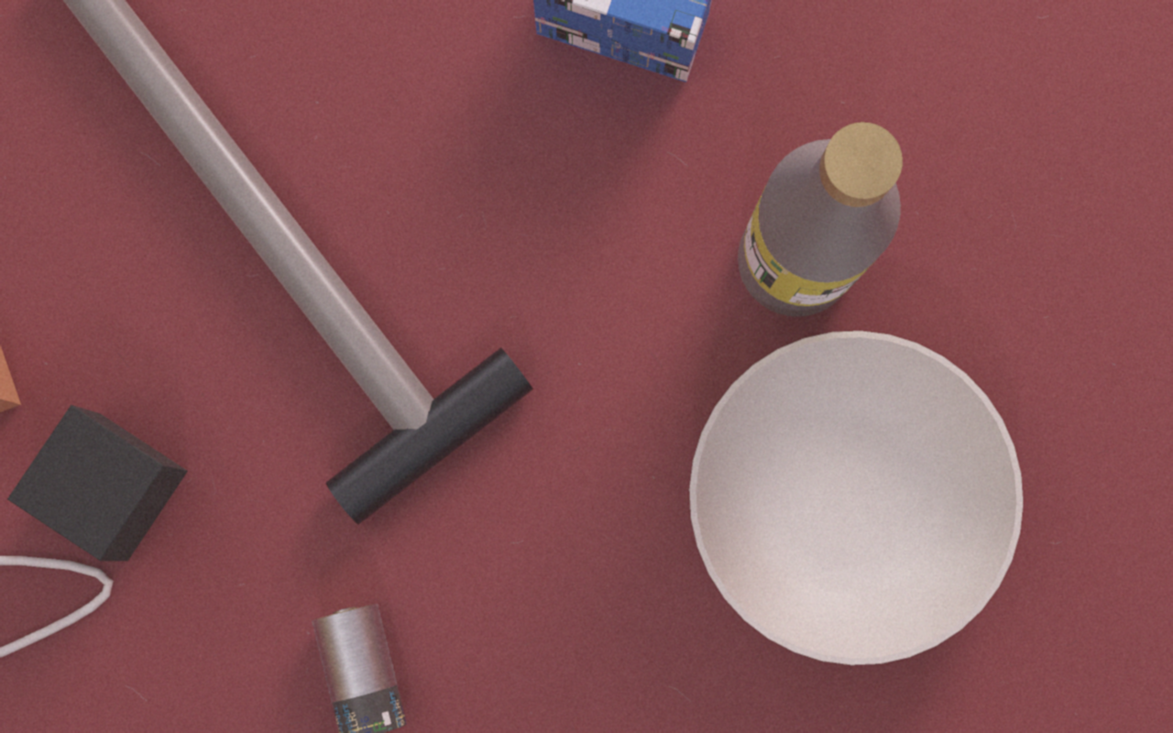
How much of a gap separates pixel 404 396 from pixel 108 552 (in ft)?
0.524

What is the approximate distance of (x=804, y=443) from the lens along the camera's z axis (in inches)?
36.45

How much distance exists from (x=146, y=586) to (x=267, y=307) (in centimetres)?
15.3

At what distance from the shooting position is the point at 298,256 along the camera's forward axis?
91.5 centimetres

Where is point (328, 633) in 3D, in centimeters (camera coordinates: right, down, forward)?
(-12.5, 12.9, 89.0)

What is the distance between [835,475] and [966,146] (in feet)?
0.602

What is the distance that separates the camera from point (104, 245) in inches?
37.05

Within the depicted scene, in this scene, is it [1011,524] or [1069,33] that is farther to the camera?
[1069,33]

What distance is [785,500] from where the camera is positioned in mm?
923

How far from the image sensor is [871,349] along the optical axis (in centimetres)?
90.2

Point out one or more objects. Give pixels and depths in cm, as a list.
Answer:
- cube [97,485]: 87.4 cm
- bottle [822,220]: 76.3 cm

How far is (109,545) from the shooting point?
871 mm

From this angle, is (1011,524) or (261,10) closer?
(1011,524)

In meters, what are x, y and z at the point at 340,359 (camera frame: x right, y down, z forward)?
(-0.123, -0.003, 0.920)

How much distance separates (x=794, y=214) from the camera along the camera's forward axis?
77.6 centimetres

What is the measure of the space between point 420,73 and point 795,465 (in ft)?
0.915

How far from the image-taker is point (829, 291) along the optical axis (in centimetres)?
85.3
